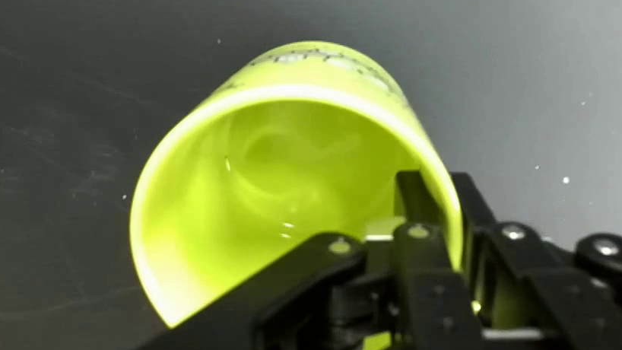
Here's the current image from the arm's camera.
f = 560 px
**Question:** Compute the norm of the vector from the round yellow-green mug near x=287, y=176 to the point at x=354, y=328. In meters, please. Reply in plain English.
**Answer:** The actual distance between the round yellow-green mug near x=287, y=176 and the point at x=354, y=328 is close to 0.121 meters.

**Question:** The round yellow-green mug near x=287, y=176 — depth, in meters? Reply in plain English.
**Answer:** Along the camera's viewing axis, the round yellow-green mug near x=287, y=176 is 0.240 meters out.

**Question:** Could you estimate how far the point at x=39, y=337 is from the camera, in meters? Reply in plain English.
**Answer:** The point at x=39, y=337 sits 0.298 meters from the camera.

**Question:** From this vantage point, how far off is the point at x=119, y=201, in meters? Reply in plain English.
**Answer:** The distance from the camera to the point at x=119, y=201 is 0.277 meters.

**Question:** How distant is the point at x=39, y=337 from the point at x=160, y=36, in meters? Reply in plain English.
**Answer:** From the point at x=160, y=36 to the point at x=39, y=337 it is 0.168 meters.

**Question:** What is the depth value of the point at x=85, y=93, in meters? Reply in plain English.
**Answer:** Looking through the camera, the point at x=85, y=93 is about 0.266 meters away.

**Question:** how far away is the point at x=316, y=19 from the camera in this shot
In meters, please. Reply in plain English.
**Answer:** From the lens, the point at x=316, y=19 is about 0.248 meters away.

